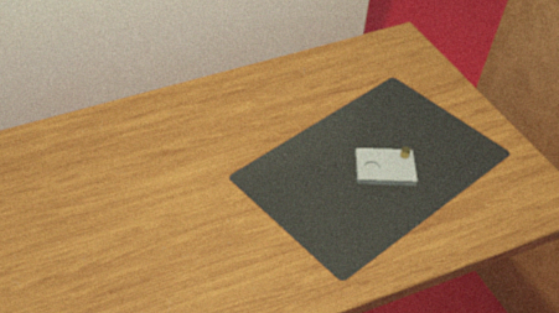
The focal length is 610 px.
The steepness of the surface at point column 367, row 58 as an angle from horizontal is 0°.
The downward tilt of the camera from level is 46°.
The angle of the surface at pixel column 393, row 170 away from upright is 90°.
